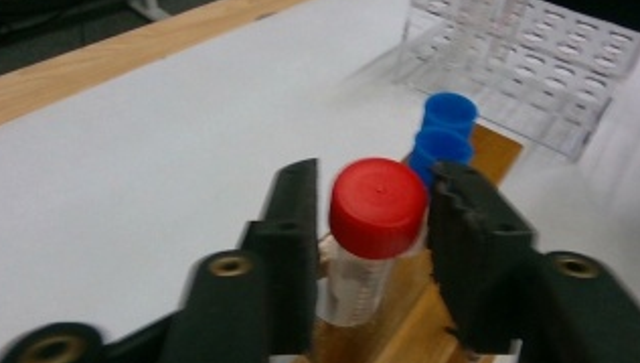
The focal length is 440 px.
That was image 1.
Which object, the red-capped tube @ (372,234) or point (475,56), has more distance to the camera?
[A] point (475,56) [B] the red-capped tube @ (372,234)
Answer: A
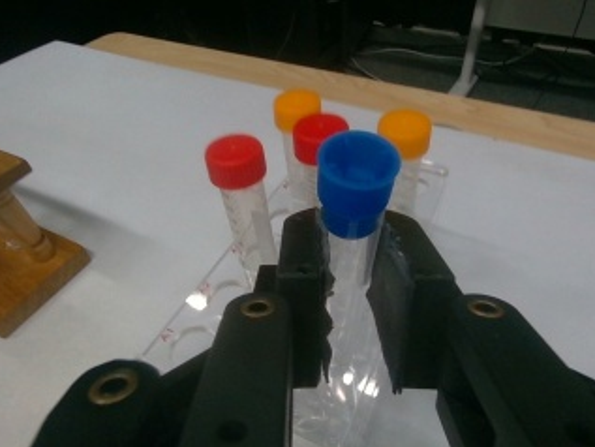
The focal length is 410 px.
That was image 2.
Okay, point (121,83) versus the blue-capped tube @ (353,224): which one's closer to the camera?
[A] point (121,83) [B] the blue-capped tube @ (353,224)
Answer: B
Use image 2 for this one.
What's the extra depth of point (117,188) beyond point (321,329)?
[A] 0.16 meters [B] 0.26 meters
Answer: B
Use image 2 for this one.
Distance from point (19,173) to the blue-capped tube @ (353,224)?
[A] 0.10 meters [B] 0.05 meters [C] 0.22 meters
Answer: C
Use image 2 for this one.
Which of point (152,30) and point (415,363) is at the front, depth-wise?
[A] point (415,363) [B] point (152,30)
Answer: A
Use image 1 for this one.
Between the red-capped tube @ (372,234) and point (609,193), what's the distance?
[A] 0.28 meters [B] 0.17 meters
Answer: A
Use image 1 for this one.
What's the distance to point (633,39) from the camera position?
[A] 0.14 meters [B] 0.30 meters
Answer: B
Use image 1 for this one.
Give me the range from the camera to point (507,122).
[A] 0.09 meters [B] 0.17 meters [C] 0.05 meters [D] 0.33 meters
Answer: D
